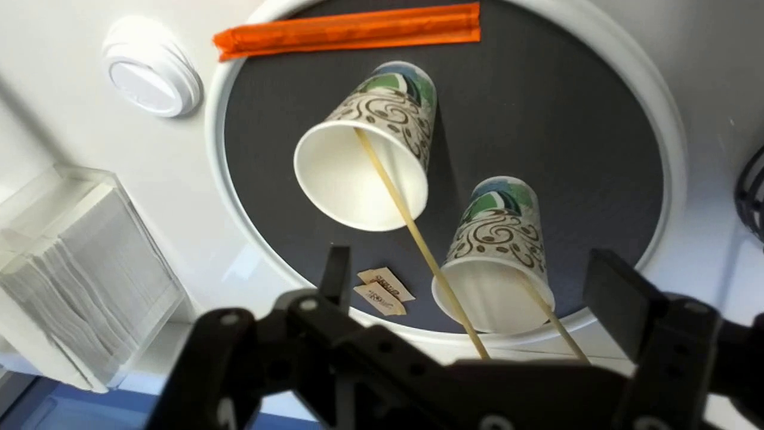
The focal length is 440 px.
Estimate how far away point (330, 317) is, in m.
0.11
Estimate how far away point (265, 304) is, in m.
0.69
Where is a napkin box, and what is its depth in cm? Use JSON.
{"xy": [89, 274], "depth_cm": 56.5}
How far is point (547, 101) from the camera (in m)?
0.33
